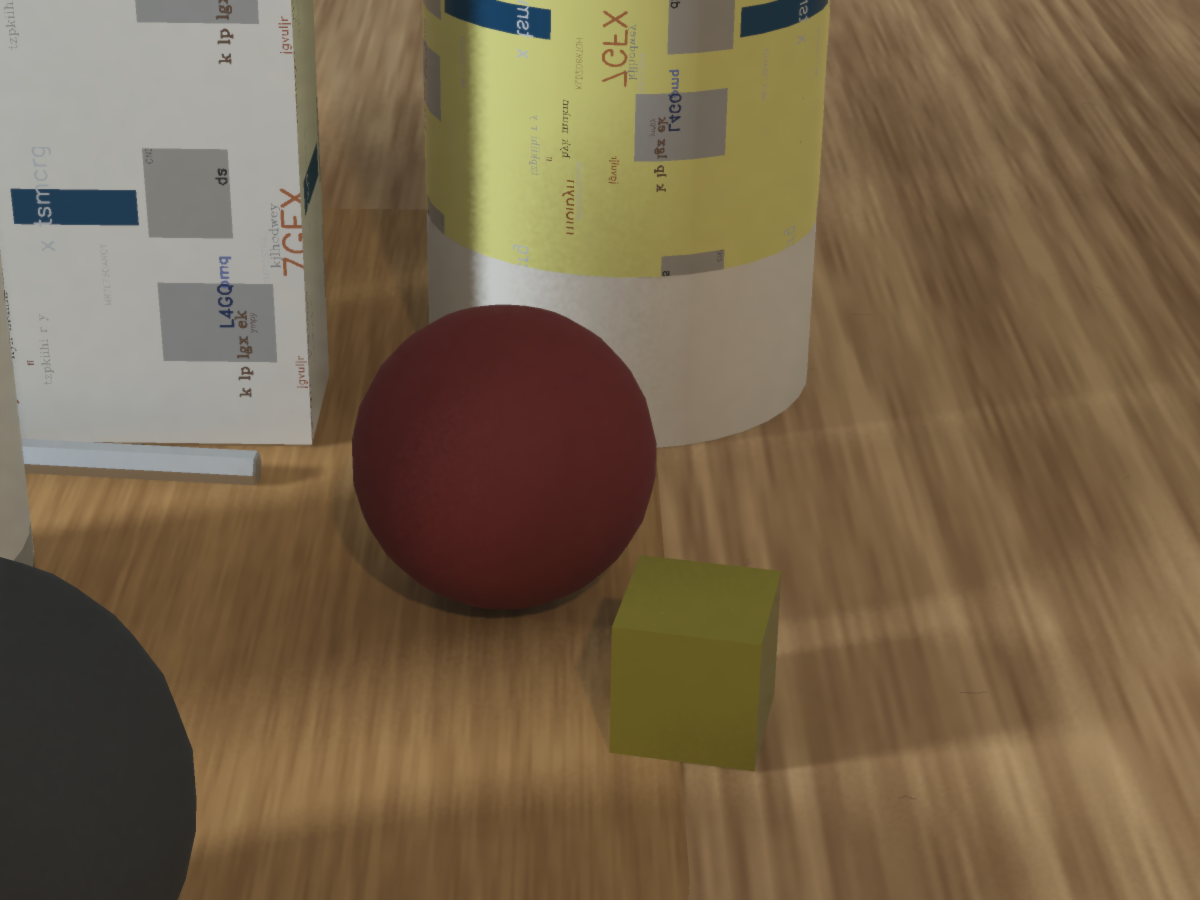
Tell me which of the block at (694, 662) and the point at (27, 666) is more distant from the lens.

The block at (694, 662).

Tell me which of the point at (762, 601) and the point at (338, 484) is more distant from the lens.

The point at (338, 484).

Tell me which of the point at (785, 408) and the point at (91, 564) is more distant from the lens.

The point at (785, 408).

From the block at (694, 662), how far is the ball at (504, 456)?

Approximately 51 millimeters.

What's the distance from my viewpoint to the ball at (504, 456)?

Approximately 393 millimeters.

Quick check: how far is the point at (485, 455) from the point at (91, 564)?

Approximately 94 millimeters.

